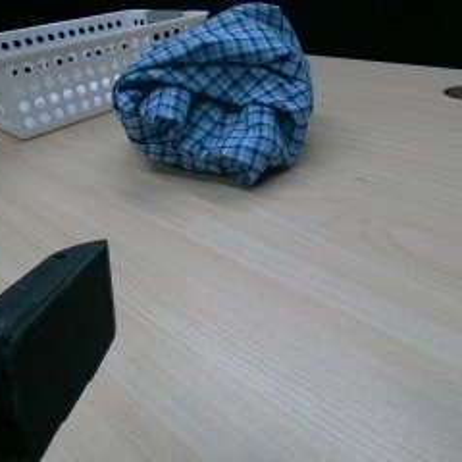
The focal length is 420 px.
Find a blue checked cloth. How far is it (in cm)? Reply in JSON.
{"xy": [212, 93], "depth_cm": 28.6}
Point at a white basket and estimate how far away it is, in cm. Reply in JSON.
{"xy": [29, 76], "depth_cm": 36.6}
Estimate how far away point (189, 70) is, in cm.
28.8
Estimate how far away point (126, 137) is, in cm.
37.4
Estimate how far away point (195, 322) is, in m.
0.18
